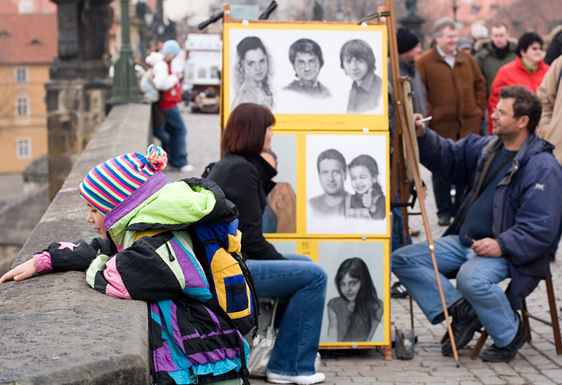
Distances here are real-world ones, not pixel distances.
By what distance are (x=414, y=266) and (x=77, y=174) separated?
3.06 metres

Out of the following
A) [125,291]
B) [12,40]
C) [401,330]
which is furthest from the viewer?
[12,40]

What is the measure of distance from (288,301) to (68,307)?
251 centimetres

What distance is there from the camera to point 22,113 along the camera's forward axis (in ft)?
213

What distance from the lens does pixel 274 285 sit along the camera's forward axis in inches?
215

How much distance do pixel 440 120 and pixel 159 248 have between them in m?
7.21

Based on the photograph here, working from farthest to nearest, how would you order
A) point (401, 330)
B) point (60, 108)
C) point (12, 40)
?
point (12, 40)
point (60, 108)
point (401, 330)

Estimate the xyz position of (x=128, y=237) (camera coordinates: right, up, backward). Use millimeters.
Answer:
(-496, -145, -3429)

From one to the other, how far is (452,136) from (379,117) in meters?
4.25

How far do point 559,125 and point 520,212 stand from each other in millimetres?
1253

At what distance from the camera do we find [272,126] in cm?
564

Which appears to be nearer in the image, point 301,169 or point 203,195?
point 203,195

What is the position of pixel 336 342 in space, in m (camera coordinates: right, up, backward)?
(0.33, -0.88, -6.21)

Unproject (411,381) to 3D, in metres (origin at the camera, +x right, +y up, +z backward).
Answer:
(0.71, -1.03, -5.70)

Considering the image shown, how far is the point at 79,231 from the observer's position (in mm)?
4952

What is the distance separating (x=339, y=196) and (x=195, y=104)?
27909 millimetres

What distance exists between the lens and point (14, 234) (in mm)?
35603

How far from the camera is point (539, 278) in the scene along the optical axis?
20.1ft

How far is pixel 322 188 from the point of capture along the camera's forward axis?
20.2ft

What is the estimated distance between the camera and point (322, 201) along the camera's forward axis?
20.3 feet

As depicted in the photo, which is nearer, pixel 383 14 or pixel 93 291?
pixel 93 291

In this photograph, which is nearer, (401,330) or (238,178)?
(238,178)

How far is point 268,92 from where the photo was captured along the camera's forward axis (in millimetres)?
6221
